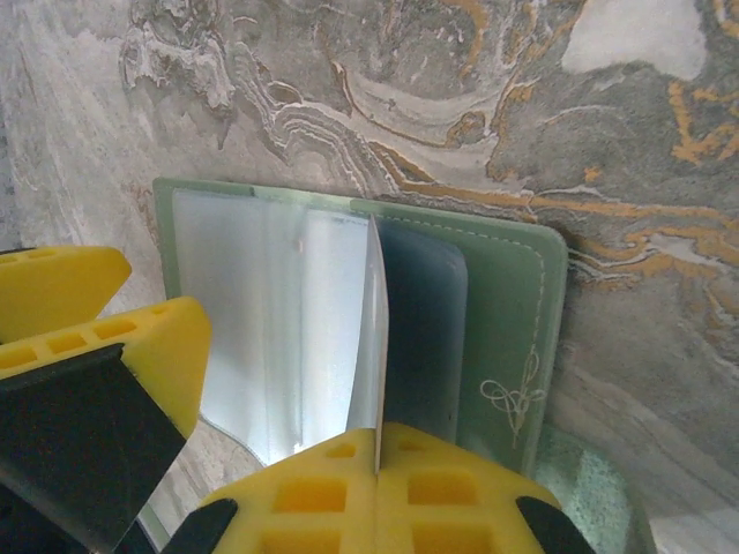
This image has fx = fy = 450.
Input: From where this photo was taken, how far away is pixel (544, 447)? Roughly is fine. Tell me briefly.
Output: The estimated depth of pixel (544, 447) from the camera is 10 cm.
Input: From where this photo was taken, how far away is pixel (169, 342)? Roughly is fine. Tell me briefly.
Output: The estimated depth of pixel (169, 342) from the camera is 13 cm.
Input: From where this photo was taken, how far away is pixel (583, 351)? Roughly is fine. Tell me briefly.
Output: The estimated depth of pixel (583, 351) from the camera is 9 cm.
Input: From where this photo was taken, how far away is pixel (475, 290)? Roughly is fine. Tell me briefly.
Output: The estimated depth of pixel (475, 290) from the camera is 10 cm.
